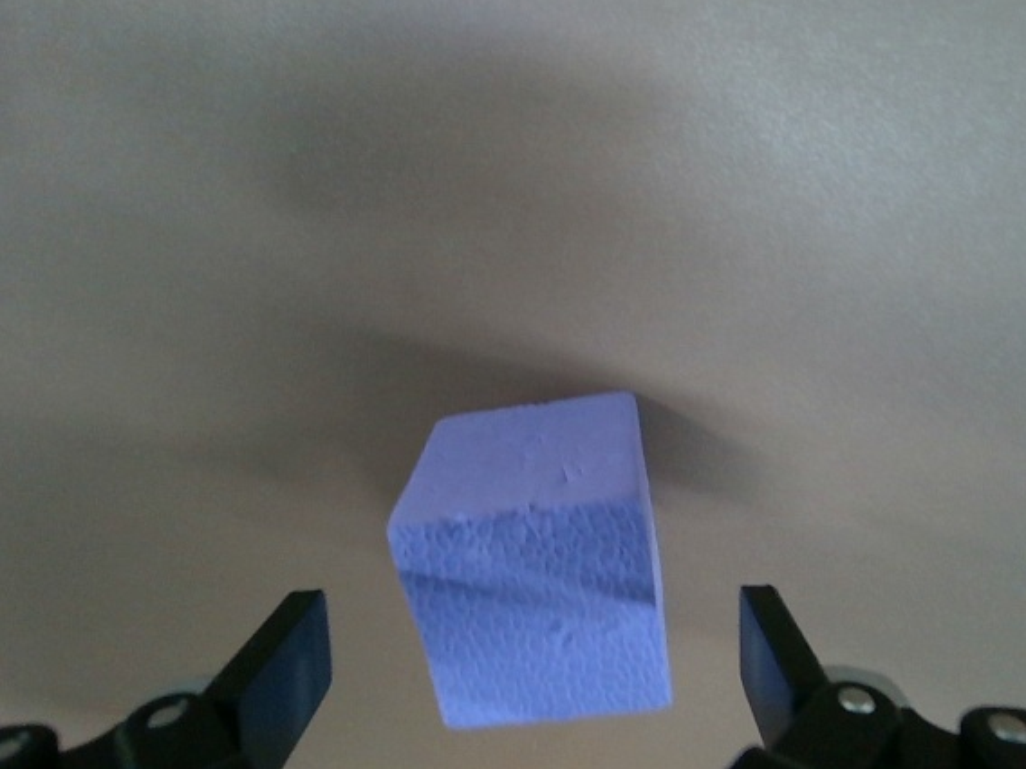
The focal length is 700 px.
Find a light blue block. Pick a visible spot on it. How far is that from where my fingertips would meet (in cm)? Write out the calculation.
Where the fingertips would meet: pixel (536, 596), depth ~ 16.4 cm
Light blue block: pixel (524, 542), depth ~ 14.9 cm
Forward = object depth - fingertip depth = 14.9 - 16.4 = -1.5 cm
Right of the fingertips ~ -0.2 cm
Down from the fingertips ~ -1.7 cm
Total distance = sqrt(forward**2 + right**2 + down**2) = sqrt((-1.5)**2 + (-0.2)**2 + (-1.7)**2) = 2.3 cm
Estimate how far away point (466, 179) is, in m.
0.185
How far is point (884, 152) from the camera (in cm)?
17.6
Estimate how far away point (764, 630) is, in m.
0.128
